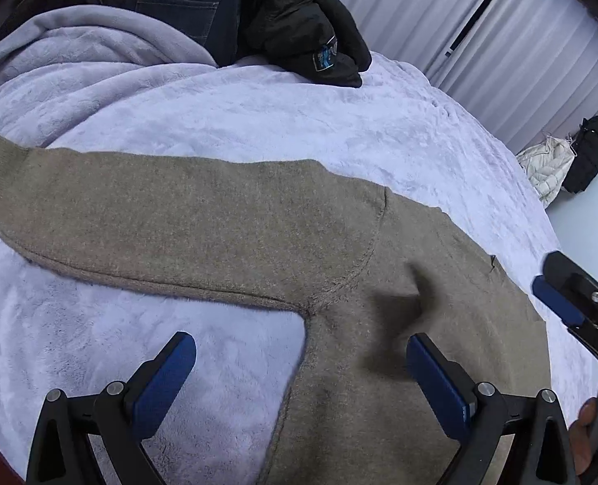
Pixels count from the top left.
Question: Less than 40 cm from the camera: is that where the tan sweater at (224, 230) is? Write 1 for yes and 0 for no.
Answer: 1

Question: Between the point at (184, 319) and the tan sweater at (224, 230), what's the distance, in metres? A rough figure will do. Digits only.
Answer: 0.07

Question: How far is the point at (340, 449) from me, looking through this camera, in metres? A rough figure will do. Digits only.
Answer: 0.12

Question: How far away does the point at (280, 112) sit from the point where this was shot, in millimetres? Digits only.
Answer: 335

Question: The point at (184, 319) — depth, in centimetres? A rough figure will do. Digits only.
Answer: 14

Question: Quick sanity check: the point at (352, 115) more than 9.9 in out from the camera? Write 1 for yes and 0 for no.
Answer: 1

